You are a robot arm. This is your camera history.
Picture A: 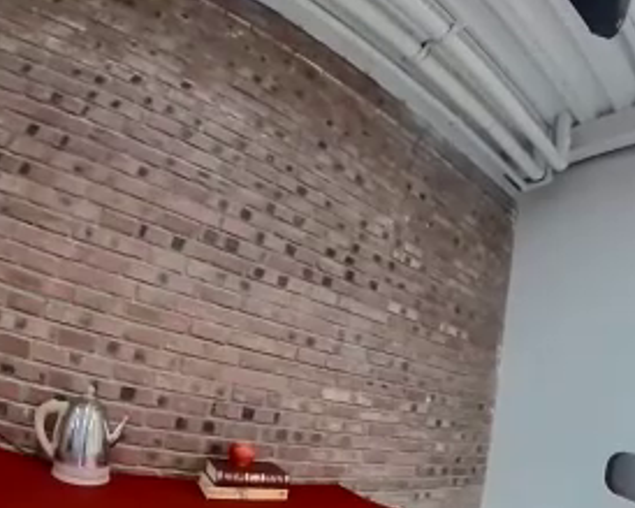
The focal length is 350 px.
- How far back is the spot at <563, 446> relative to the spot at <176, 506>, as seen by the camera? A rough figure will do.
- The spot at <563, 446> is more remote from the camera than the spot at <176, 506> by 430 mm.
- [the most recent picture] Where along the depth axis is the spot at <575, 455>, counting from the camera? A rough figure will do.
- From the lens, the spot at <575, 455> is about 1101 mm away.
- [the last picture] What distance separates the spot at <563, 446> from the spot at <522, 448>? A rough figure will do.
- Measured point to point, the spot at <563, 446> and the spot at <522, 448> are 244 mm apart.
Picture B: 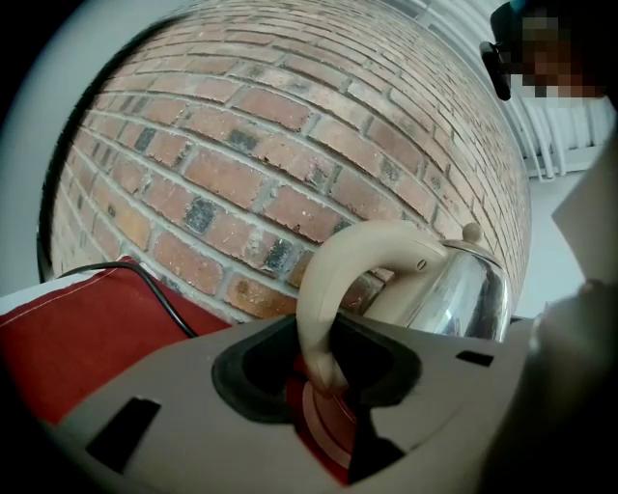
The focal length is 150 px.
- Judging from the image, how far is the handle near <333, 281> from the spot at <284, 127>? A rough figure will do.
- The straight-line distance between the handle near <333, 281> and the spot at <284, 127> is 190 mm.
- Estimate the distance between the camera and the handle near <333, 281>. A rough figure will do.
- The photo places the handle near <333, 281> at a depth of 81 mm.
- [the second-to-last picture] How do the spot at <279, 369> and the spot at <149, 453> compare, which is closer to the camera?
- Checking the spot at <279, 369> against the spot at <149, 453>, the one with less depth is the spot at <149, 453>.
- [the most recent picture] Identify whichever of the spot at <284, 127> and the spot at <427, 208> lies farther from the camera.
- Between the spot at <284, 127> and the spot at <427, 208>, the more distant from the lens is the spot at <427, 208>.
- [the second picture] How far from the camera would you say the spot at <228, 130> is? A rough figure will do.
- The spot at <228, 130> is at a depth of 142 mm.
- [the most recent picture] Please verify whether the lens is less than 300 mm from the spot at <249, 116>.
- yes
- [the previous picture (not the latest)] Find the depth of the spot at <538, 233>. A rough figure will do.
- The spot at <538, 233> has a depth from the camera of 1852 mm.
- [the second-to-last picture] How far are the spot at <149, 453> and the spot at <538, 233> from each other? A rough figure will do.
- The spot at <149, 453> and the spot at <538, 233> sit about 2159 mm from each other.
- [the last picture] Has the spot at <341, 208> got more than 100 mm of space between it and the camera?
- yes
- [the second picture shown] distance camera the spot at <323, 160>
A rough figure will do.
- The spot at <323, 160> has a depth from the camera of 166 mm.
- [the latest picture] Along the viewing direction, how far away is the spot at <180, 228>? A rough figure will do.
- Measured from the camera, the spot at <180, 228> is 143 mm away.
